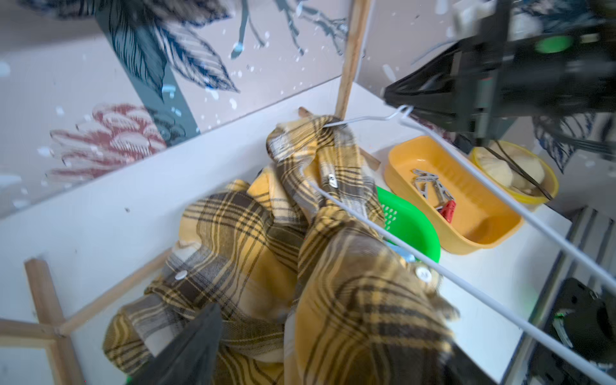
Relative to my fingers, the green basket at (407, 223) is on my right.
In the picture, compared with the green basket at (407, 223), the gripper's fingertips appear lower.
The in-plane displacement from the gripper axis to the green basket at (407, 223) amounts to 16.4 centimeters to the right and 11.8 centimeters down.
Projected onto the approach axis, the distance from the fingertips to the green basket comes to 22.6 centimeters.
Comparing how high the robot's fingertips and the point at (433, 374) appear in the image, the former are higher.
